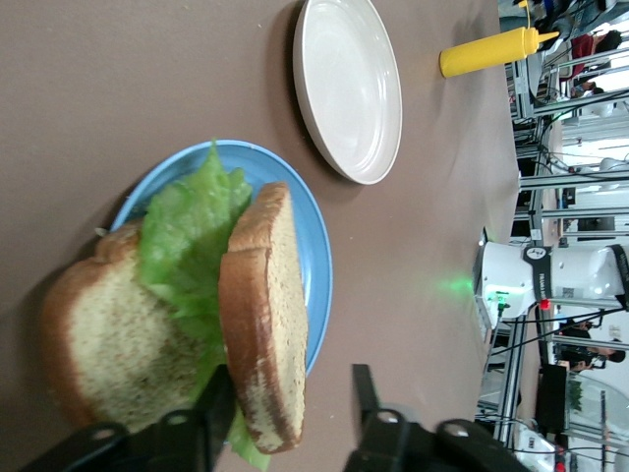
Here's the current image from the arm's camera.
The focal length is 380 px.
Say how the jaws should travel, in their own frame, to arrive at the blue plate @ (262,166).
Go 0.032 metres left, 0.107 metres up and 0.135 metres forward.
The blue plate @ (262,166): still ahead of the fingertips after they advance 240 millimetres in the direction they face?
no
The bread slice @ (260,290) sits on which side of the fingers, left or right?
Easy: left.
